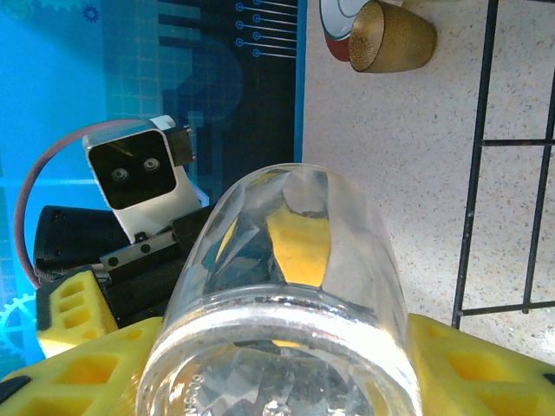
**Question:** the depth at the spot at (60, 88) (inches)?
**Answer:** About 26.1 in

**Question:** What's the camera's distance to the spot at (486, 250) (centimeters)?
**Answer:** About 32.8 cm

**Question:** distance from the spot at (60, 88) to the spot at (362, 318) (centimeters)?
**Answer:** About 79.1 cm

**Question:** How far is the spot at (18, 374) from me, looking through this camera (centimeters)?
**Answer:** About 6.4 cm

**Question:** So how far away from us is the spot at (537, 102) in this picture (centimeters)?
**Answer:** About 28.0 cm

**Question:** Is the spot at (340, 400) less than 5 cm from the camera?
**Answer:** Nope

